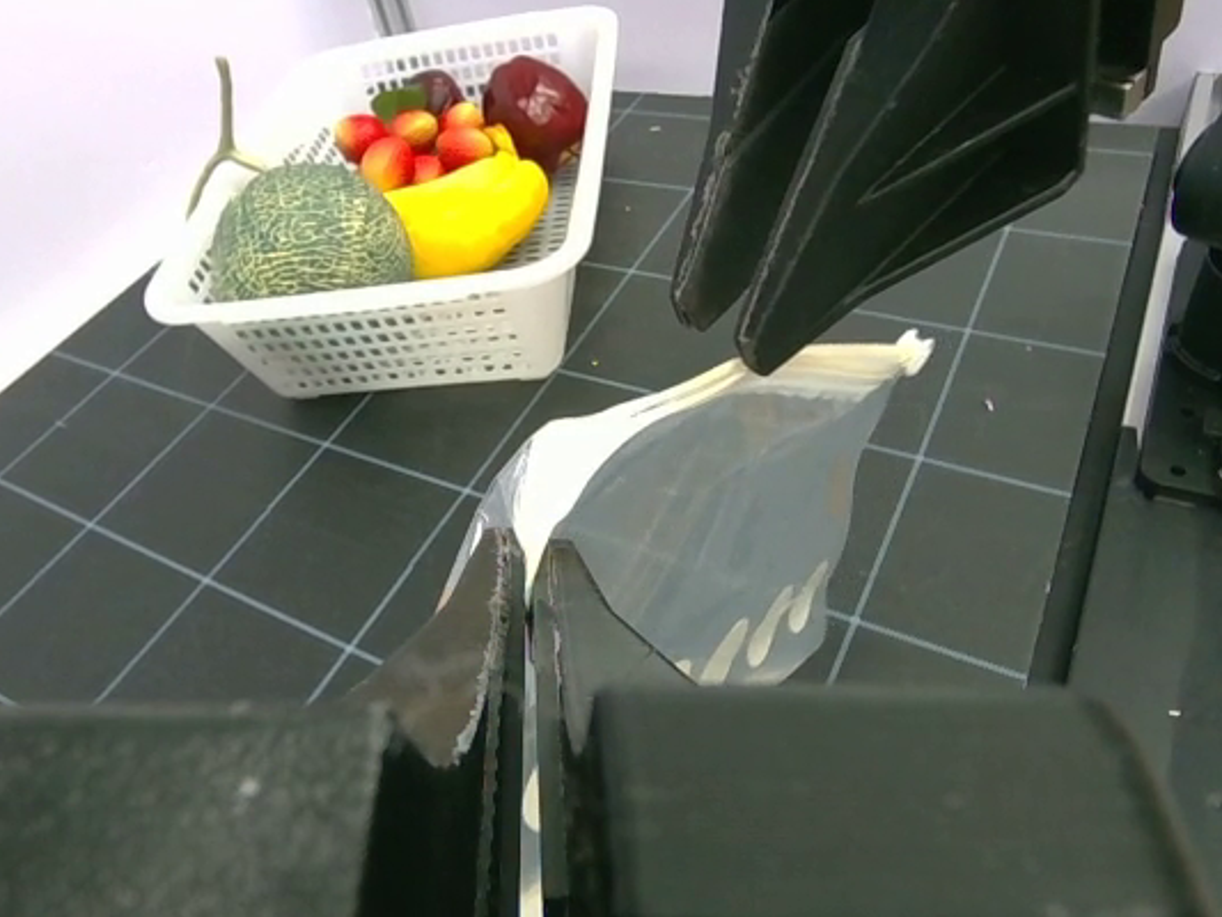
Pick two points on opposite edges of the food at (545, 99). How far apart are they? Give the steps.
Real size ~ 6.1 cm
Edge pixels: (511, 134), (568, 78)
Size in pixels = sqrt((568 - 511)**2 + (134 - 78)**2) = 80 px
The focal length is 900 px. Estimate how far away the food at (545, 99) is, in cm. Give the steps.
Depth = focal length * real size / size in pixels = 900 * 6.1 / 80 = 68.6 cm
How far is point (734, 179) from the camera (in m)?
0.185
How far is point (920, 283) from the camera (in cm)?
54.5
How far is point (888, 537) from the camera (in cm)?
42.5
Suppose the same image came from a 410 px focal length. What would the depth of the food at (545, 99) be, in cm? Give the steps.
Depth = focal length * real size / size in pixels = 410 * 6.1 / 80 = 31.3 cm
